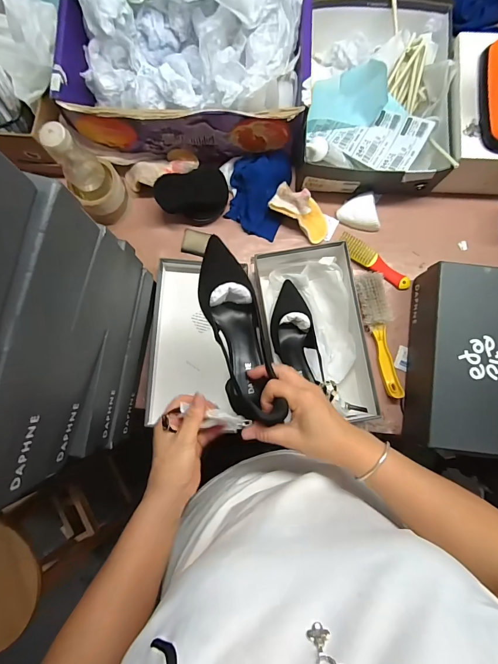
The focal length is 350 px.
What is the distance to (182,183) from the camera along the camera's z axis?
636 mm

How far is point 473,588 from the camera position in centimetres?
23.2

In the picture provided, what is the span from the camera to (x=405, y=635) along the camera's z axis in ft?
0.65

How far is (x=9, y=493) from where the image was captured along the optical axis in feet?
1.06

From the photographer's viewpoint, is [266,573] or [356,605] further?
[266,573]

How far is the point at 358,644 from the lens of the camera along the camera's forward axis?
19.7cm

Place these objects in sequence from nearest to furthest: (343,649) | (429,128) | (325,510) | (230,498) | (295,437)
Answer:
(343,649) < (325,510) < (295,437) < (230,498) < (429,128)

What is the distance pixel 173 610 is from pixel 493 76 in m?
0.81

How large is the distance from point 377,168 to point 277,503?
59.7 centimetres

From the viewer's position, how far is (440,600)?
0.21m

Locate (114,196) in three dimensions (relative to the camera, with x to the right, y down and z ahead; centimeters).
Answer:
(-24.2, -24.2, 62.2)

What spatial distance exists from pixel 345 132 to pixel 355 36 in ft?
0.61

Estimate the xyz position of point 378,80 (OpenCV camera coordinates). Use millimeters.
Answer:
(219, -428, 607)

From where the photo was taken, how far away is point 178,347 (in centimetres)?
64.1

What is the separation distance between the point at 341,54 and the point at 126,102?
0.41 meters

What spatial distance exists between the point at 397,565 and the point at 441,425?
34.8 cm

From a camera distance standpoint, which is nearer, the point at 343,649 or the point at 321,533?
the point at 343,649

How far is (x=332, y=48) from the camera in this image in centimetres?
68.2

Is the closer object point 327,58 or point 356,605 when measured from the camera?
point 356,605

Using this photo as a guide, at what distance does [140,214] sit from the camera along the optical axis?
2.220 feet

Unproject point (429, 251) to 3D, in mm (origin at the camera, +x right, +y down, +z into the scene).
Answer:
(347, -154, 678)

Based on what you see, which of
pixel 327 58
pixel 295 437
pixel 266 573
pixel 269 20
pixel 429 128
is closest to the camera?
pixel 266 573

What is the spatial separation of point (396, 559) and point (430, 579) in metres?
0.02
